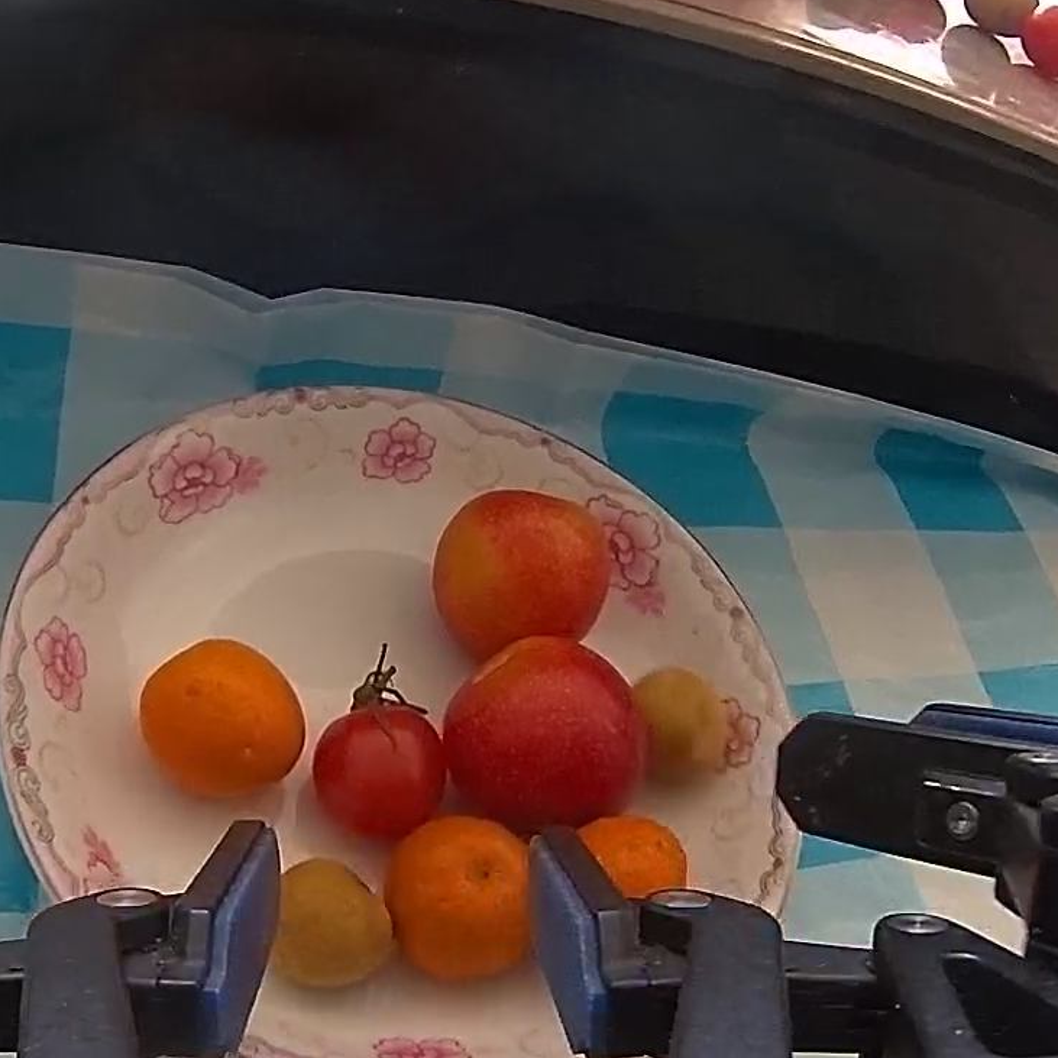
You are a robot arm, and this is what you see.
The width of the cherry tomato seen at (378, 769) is 2.9 cm.
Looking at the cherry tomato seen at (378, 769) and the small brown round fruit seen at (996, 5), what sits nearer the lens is the cherry tomato.
